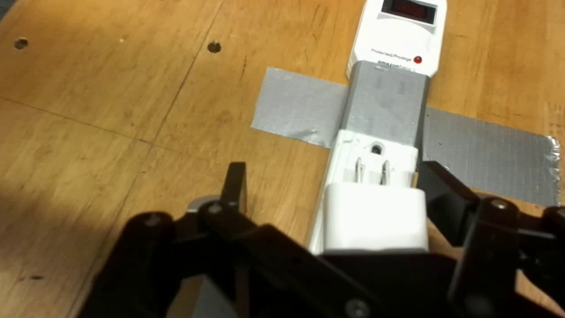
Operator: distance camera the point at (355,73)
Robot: It's about 19.3 cm away.
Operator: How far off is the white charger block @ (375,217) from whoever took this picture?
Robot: Close to 13.8 cm.
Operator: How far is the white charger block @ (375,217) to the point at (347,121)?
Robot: Close to 6.1 cm.
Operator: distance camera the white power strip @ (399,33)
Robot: Around 19.8 cm.
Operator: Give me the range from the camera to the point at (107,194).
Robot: About 18.9 cm from the camera.
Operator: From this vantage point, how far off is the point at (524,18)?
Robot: Close to 24.4 cm.
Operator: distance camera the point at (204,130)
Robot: It's about 20.6 cm away.
